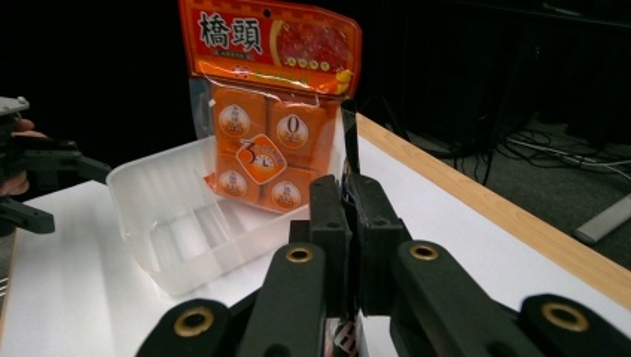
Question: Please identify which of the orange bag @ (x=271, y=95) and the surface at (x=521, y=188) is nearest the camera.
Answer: the orange bag @ (x=271, y=95)

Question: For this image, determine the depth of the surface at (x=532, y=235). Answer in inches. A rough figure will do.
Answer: approximately 15 in

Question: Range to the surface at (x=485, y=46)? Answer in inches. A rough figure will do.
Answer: approximately 54 in

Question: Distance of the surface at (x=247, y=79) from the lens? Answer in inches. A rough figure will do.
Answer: approximately 14 in

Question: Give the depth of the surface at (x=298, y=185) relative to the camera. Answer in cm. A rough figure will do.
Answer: approximately 38 cm

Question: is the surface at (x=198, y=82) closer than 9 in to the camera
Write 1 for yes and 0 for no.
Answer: 0

